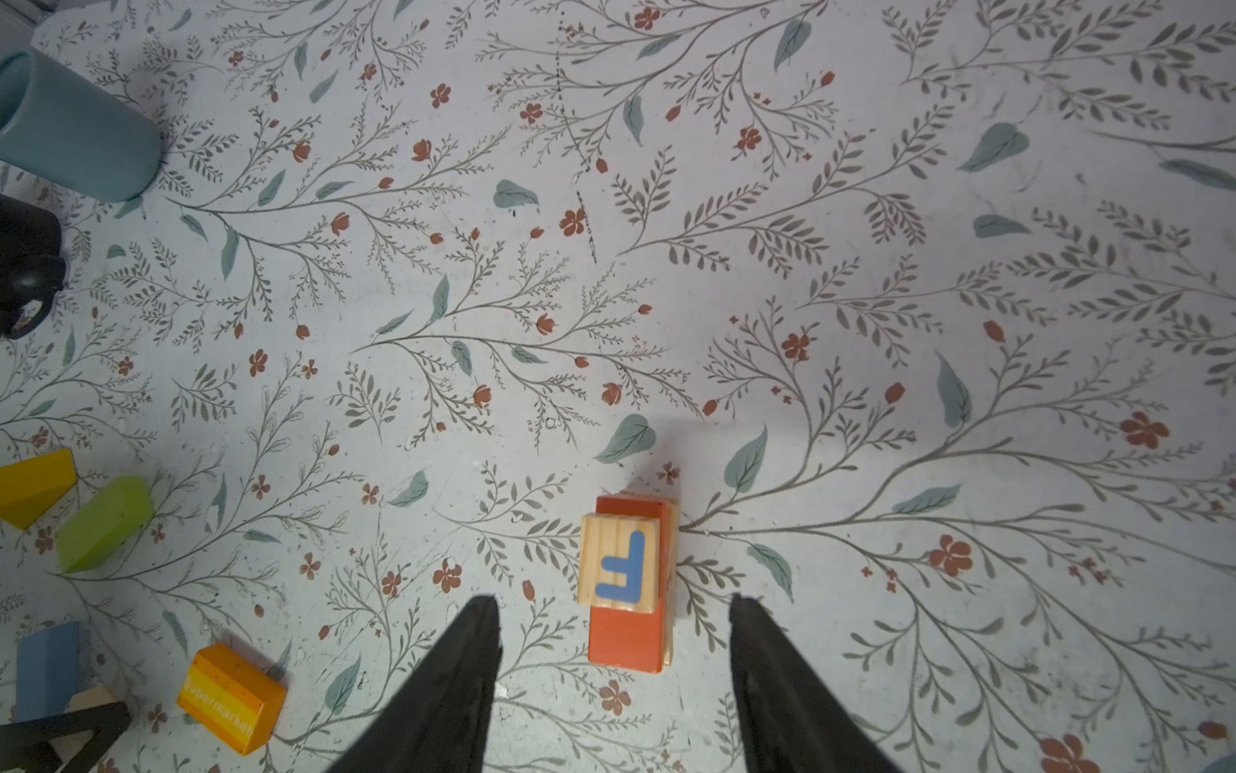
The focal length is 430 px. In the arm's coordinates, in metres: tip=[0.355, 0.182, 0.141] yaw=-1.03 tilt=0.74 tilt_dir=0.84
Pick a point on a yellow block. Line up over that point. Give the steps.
Yellow block: pixel (607, 529)
Going straight down, the gripper lands at: (656, 569)
Gap right in the image: about -0.018 m
Gap up in the image: about 0.013 m
Image right, in the arm's axes = (cos(yaw), sin(yaw)) = (cos(-1.03), sin(-1.03)) = (0.515, -0.857)
Image up, in the arm's axes = (-sin(yaw), cos(yaw)) = (0.857, 0.515)
Move = gap right * image right + gap up * image up = -0.018 * (0.515, -0.857) + 0.013 * (0.857, 0.515) = (0.002, 0.022) m
Target = tip + move = (0.355, 0.182) + (0.002, 0.022) = (0.357, 0.204) m
Length of the move = sqrt(0.002^2 + 0.022^2) = 0.022 m
Already lined up (within 0.02 m)? 0.022 >= 0.02, so no
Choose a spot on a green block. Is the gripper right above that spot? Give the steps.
Green block: pixel (118, 511)
Going straight down, the gripper lands at: (656, 569)
Gap right in the image: about -0.360 m
Gap up in the image: about 0.016 m
Image right, in the arm's axes = (cos(yaw), sin(yaw)) = (cos(-1.03), sin(-1.03)) = (0.515, -0.857)
Image up, in the arm's axes = (-sin(yaw), cos(yaw)) = (0.857, 0.515)
Move = gap right * image right + gap up * image up = -0.360 * (0.515, -0.857) + 0.016 * (0.857, 0.515) = (-0.172, 0.317) m
Target = tip + move = (0.355, 0.182) + (-0.172, 0.317) = (0.183, 0.499) m
Length of the move = sqrt((-0.172)^2 + 0.317^2) = 0.361 m
Lined up (within 0.02 m)? 0.361 >= 0.02, so no
